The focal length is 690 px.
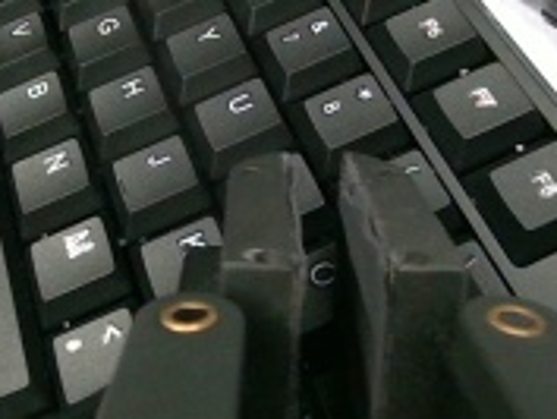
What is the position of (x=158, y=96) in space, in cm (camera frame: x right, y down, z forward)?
(-2.4, -2.3, 13.6)

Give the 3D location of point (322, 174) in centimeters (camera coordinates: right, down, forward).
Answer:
(0.8, -0.7, 12.7)

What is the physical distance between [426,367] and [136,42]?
98 millimetres

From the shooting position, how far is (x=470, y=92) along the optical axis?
0.125 meters

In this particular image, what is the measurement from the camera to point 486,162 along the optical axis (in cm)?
12.3

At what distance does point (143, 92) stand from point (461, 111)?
0.062 m

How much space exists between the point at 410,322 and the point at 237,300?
18mm

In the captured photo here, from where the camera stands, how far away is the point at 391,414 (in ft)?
0.251

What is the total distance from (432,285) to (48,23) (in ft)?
0.395

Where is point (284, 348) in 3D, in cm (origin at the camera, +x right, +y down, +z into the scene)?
(0.1, 1.4, 7.3)

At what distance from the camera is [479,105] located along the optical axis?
0.124 metres

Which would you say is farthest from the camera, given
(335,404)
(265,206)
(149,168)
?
(149,168)

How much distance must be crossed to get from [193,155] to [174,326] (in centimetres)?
7.3

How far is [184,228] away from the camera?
0.123 meters

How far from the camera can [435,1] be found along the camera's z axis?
13.5cm

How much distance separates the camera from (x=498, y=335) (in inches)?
2.59

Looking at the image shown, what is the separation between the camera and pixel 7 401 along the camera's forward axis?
0.375 ft

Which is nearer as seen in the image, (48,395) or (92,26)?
(48,395)

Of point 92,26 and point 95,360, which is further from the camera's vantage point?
point 92,26

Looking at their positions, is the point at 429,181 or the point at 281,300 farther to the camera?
the point at 429,181

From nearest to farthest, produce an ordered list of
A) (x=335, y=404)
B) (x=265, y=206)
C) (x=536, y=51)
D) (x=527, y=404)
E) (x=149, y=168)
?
(x=527, y=404), (x=265, y=206), (x=335, y=404), (x=149, y=168), (x=536, y=51)

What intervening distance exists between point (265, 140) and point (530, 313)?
70 mm

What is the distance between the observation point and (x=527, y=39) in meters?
0.156
